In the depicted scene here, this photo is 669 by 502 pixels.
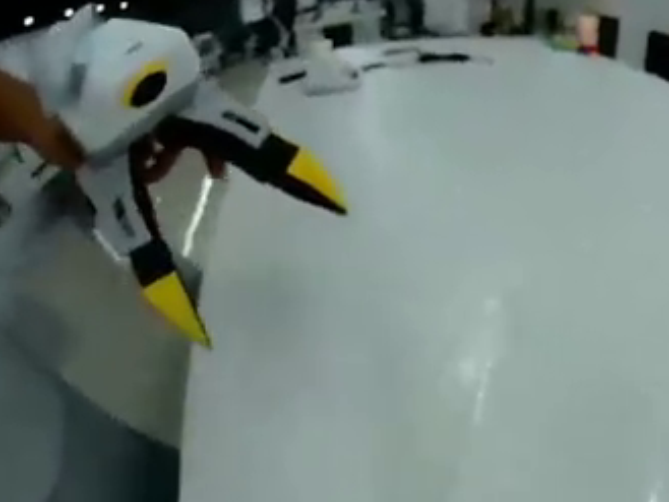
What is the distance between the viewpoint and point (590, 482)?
10.9 centimetres

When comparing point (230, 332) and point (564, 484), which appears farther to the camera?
point (230, 332)

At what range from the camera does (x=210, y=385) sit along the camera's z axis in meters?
0.16

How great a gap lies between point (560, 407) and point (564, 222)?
0.12 meters

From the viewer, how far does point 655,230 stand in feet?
0.66

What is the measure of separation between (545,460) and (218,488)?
116mm

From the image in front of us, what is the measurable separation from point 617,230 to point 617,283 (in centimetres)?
4.5

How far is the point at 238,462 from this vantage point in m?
0.14

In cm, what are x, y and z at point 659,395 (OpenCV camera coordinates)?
(12.8, 5.3, 12.7)

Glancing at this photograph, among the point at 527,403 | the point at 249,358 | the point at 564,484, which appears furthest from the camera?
the point at 249,358

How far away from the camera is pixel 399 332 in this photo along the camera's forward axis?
6.68 inches

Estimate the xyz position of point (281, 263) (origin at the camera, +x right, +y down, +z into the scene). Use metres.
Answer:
(-0.026, 0.005, 0.213)

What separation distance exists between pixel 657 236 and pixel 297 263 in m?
0.20

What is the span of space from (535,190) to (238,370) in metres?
0.19

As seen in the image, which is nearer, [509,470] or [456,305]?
[509,470]

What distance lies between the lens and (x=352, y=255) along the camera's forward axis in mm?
209

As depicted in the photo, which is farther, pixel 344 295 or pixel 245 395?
pixel 344 295

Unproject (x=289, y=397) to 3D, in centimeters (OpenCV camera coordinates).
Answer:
(-1.8, 5.4, 15.5)

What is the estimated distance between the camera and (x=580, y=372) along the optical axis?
142mm

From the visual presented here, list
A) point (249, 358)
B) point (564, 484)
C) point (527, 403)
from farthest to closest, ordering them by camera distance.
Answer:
1. point (249, 358)
2. point (527, 403)
3. point (564, 484)

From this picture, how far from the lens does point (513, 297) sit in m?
0.17

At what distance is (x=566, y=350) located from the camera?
150 millimetres

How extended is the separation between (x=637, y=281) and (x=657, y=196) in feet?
0.33
